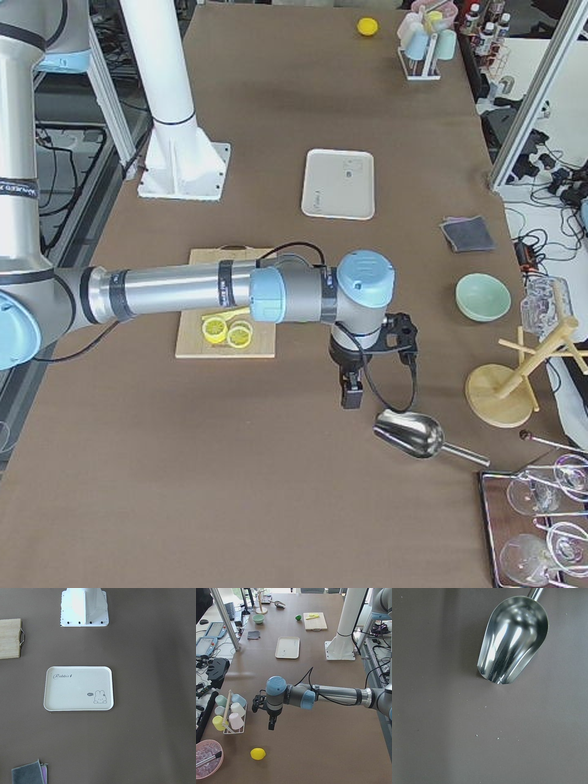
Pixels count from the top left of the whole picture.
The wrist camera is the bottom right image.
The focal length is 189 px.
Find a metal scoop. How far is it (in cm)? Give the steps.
Position in the image: (513, 641)
Endpoints: (487, 624), (542, 643)
Size in the image = √((542 − 487)² + (643 − 624)²) = 58 px
Actual size ≈ 9.6 cm
Depth = focal length × actual size / size in the image = 189 × 9.6 / 58 = 31.3 cm
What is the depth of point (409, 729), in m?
0.339
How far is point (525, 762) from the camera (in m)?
0.352
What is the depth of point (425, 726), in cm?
34.1
